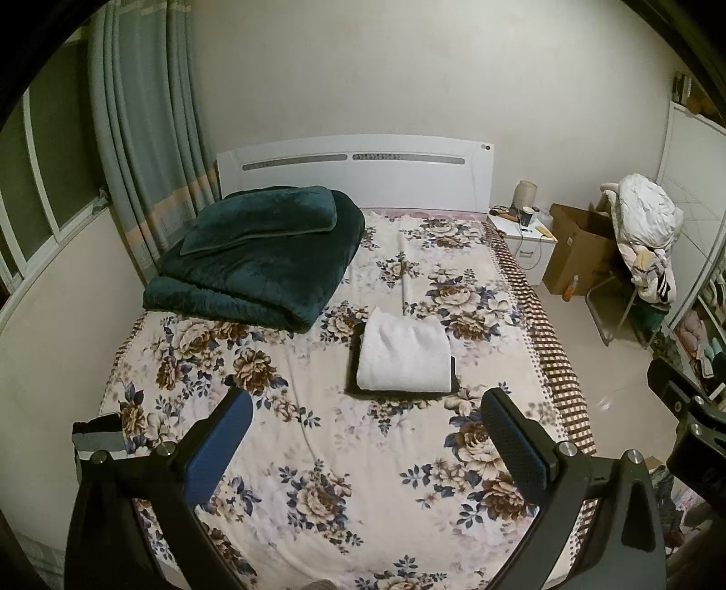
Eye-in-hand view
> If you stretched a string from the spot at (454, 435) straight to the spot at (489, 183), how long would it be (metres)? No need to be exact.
1.52 m
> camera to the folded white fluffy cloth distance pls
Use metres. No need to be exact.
0.70 m
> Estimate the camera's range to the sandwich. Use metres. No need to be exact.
I can't spot any sandwich.
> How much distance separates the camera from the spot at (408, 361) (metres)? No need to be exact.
0.70 m
